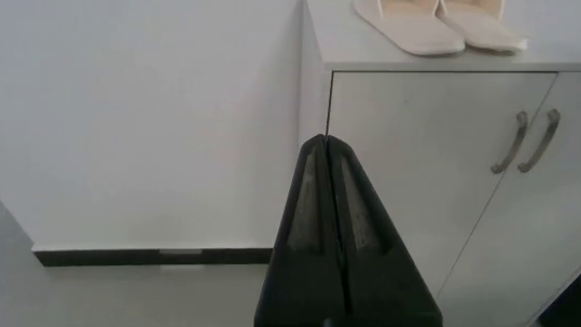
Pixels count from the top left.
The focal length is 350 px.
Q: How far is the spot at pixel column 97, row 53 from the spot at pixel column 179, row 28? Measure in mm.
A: Roughly 107 millimetres in a straight line.
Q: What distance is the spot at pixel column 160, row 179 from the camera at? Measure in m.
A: Roughly 0.565 metres.
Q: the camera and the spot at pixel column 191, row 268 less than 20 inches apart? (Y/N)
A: N.
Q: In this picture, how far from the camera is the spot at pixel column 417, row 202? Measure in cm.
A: 33.6 centimetres from the camera.
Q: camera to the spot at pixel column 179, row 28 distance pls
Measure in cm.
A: 39.7 centimetres from the camera.
